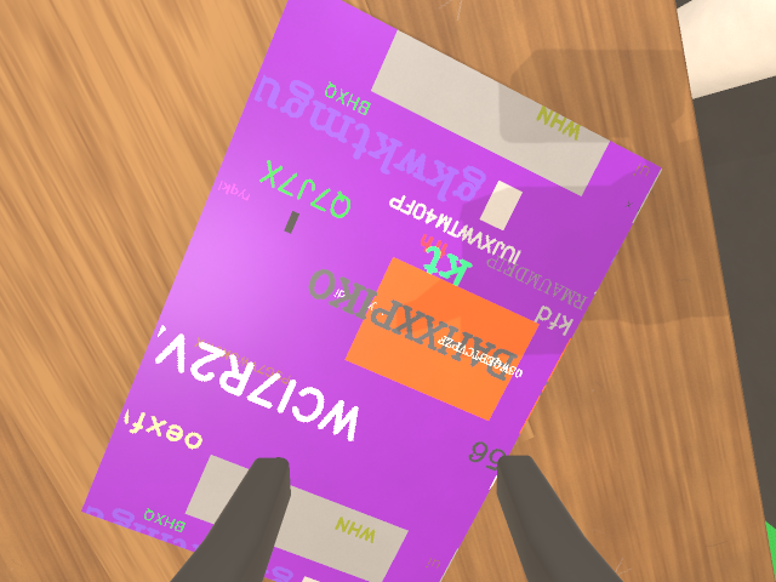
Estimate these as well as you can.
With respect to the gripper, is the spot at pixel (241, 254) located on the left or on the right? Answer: Left, no doubt.
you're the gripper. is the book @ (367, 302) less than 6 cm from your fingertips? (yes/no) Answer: no
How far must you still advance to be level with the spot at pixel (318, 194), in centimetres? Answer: Around 9.5 cm to go.
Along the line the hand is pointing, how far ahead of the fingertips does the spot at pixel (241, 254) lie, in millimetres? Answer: 93 mm or so.
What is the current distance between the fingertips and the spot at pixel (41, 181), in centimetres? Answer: The fingertips are 19.9 cm from the spot at pixel (41, 181).
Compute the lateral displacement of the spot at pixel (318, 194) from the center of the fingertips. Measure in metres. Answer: Best guess: 0.027 m left.
